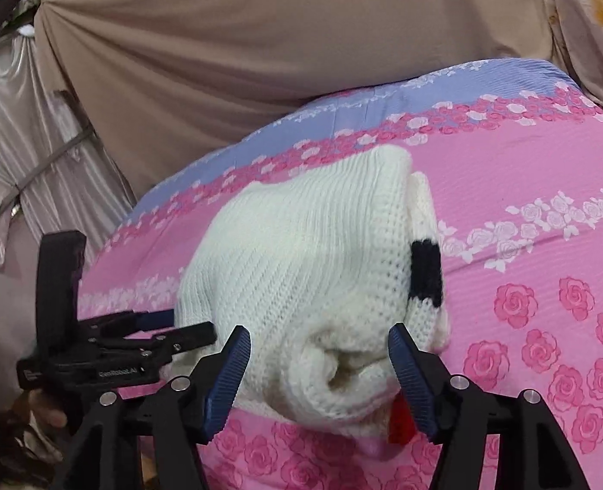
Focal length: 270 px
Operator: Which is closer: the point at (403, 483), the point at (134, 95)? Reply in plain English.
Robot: The point at (403, 483).
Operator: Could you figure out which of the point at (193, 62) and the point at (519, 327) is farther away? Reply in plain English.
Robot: The more distant is the point at (193, 62).
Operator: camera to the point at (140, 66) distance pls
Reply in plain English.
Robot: That's 59.3 centimetres.
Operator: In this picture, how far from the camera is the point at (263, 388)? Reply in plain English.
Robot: That's 15.8 centimetres.
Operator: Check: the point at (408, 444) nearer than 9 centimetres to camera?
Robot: No.
